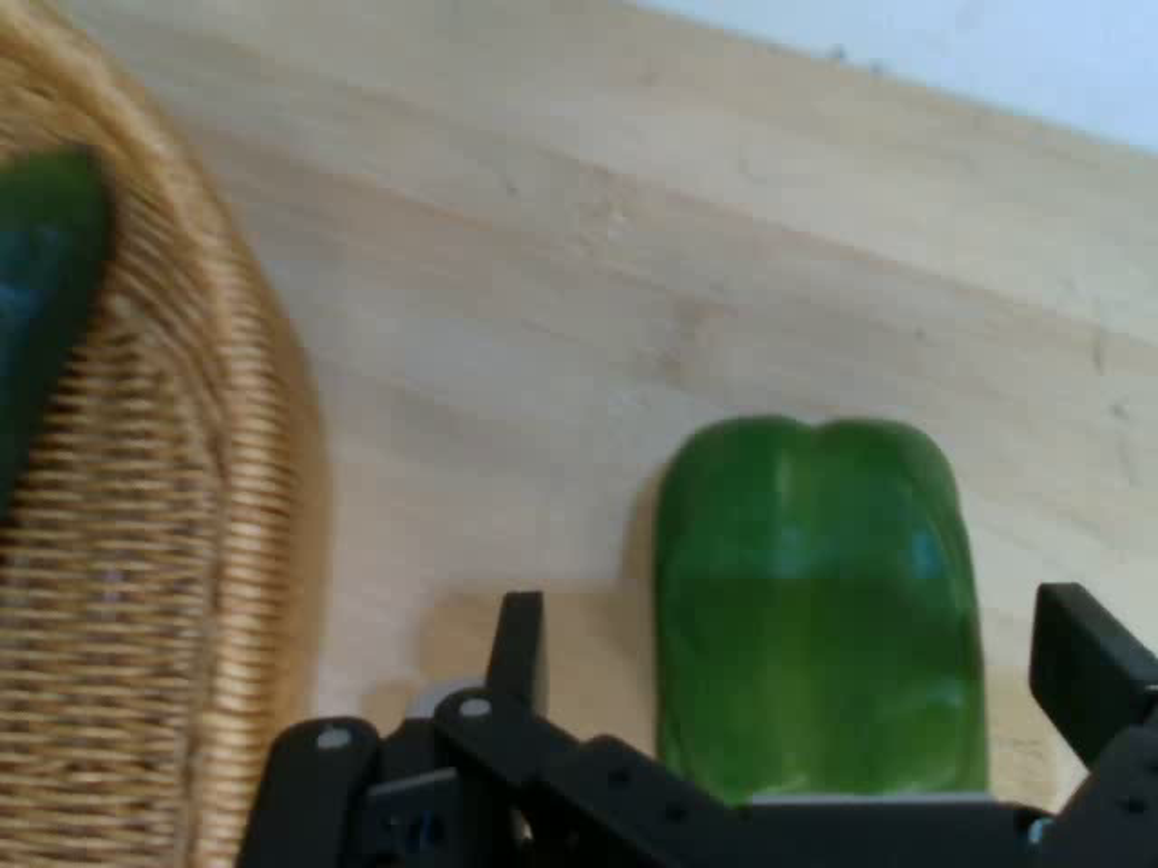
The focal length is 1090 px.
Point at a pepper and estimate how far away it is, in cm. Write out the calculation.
Pixel: (818, 632)
Opposite edges: (656, 615), (973, 598)
Size in pixels = sqrt((973 - 656)^2 + (615 - 598)^2) = 317 px
True size: about 5.5 cm
Distance from the camera = focal length * true size / size in pixels = 1090 * 5.5 / 317 = 18.9 cm
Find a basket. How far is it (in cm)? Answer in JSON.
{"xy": [147, 534], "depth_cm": 28.0}
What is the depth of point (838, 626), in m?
0.19
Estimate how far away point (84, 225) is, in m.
0.27
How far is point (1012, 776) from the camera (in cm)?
24.0
